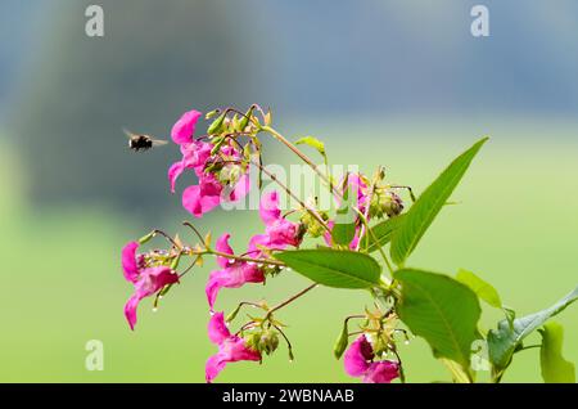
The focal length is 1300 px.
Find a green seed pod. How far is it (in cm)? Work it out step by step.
Location: (342, 342)
Edges: (337, 358), (346, 322)
Size in the image = √((346 - 337)² + (358 - 322)²) = 37 px
Actual size ≈ 1.5 cm
Distance from the camera = focal length × actual size / size in the image = 1300 × 1.5 / 37 = 52.7 cm
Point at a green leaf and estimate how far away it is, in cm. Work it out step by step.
Location: (429, 206)
Edges: (392, 259), (484, 138)
Size in the image = √((484 - 392)² + (259 - 138)²) = 152 px
Actual size ≈ 5.8 cm
Distance from the camera = focal length × actual size / size in the image = 1300 × 5.8 / 152 = 49.6 cm
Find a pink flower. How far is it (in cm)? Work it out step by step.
Location: (199, 165)
Edges: (181, 117), (218, 203)
Size in the image = √((218 - 181)² + (203 - 117)²) = 94 px
Actual size ≈ 4.1 cm
Distance from the camera = focal length × actual size / size in the image = 1300 × 4.1 / 94 = 56.7 cm
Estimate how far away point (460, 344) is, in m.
0.48
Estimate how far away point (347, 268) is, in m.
0.49
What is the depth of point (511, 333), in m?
0.52
